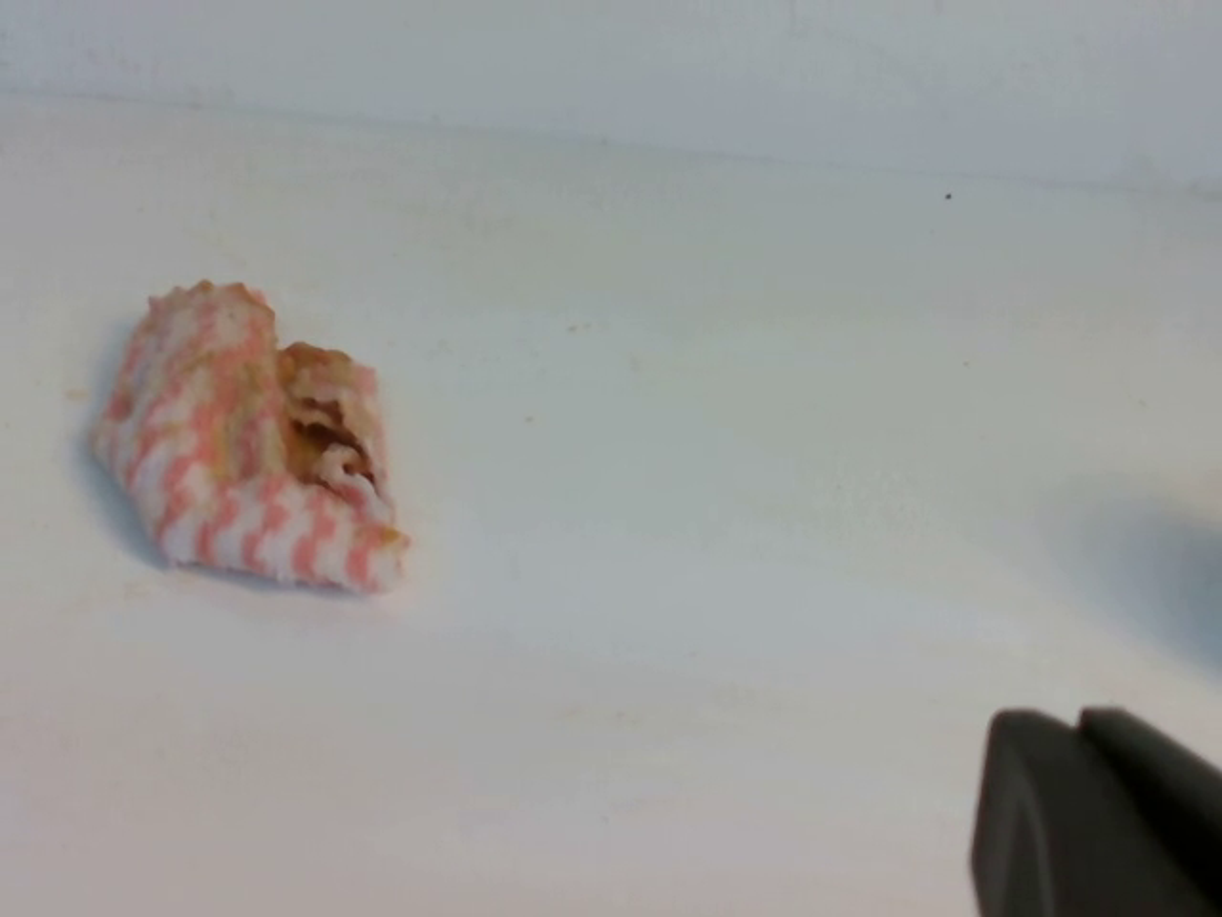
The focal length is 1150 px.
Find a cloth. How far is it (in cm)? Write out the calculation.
Position in the image: (247, 467)
Endpoints: (106, 405), (386, 456)
Span in the image = sqrt((386 - 106)^2 + (456 - 405)^2) = 285 px
True span ≈ 9.0 cm
Depth = focal length * true span / span in the image = 1150 * 9.0 / 285 = 36.3 cm
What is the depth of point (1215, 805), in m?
0.09
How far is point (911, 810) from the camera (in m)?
0.30
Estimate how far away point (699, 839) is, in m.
0.29
